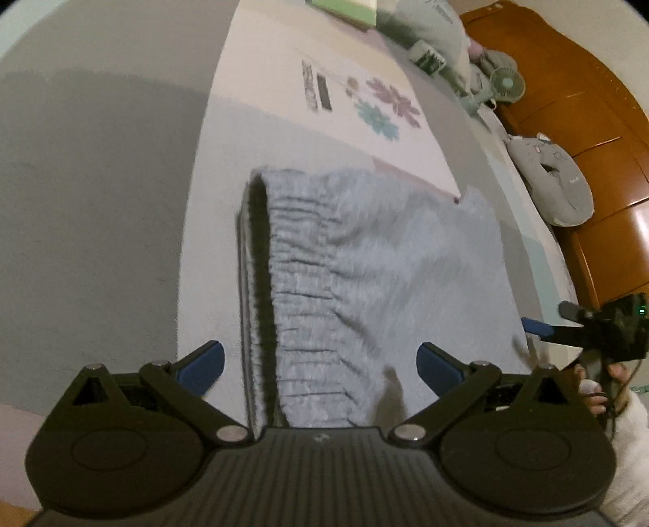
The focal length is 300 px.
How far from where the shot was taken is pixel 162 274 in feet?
0.457

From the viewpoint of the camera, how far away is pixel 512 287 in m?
0.395

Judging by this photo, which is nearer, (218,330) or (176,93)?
(218,330)

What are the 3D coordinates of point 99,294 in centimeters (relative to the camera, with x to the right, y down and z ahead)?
(-10.7, 1.0, 11.7)

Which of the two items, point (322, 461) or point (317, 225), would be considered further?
point (317, 225)

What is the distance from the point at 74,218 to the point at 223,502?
0.509ft

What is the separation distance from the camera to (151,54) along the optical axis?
18.1 centimetres

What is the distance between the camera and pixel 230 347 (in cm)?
14.6

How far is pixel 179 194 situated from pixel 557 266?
0.889 metres

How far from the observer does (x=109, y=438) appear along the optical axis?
0.049m

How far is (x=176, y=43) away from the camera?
0.657 feet

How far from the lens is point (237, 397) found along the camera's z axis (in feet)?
0.452

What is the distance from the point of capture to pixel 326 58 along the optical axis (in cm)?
34.4

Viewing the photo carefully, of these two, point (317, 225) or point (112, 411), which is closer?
point (112, 411)

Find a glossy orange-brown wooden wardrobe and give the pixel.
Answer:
(588, 134)

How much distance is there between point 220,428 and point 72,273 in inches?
4.58

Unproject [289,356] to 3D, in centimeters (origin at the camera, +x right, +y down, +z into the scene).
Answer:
(-1.4, 3.5, 12.5)

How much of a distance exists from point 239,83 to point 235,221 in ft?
0.492
